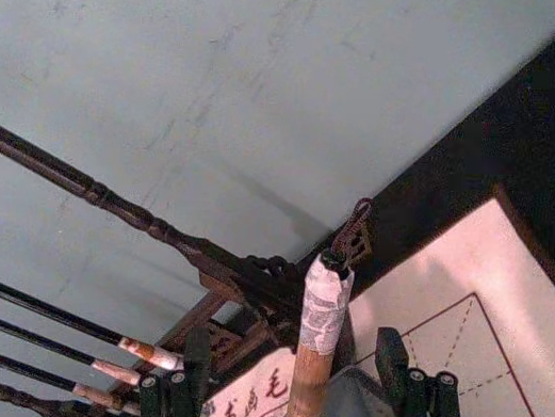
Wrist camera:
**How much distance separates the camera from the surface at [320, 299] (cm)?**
13.2

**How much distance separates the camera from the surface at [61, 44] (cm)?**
30.4

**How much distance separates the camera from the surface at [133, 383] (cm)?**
33.1

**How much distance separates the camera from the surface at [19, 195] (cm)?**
39.0

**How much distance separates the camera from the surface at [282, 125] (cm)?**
34.7

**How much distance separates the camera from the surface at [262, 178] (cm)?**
38.0

